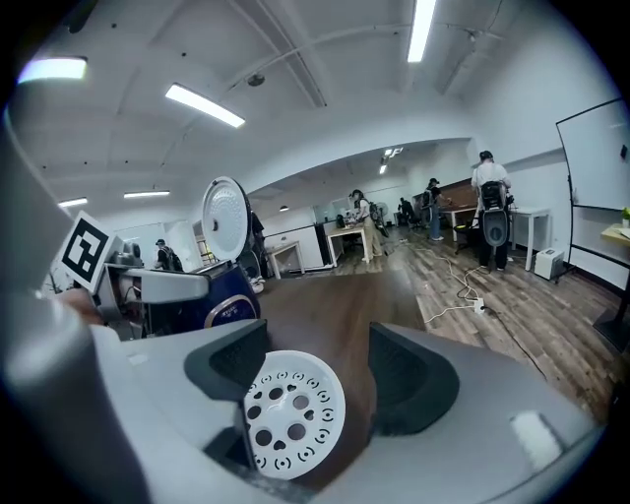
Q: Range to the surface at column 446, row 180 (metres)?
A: Approx. 2.94 metres
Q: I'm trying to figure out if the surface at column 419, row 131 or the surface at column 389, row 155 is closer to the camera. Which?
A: The surface at column 419, row 131
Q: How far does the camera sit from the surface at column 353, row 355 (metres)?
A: Approx. 0.25 metres
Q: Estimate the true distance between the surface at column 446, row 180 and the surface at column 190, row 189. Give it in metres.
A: Approx. 7.45 metres
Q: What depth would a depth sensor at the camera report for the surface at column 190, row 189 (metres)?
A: Approx. 3.71 metres
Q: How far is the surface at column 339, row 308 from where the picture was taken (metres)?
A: Approx. 0.43 metres
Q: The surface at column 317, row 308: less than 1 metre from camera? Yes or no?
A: Yes
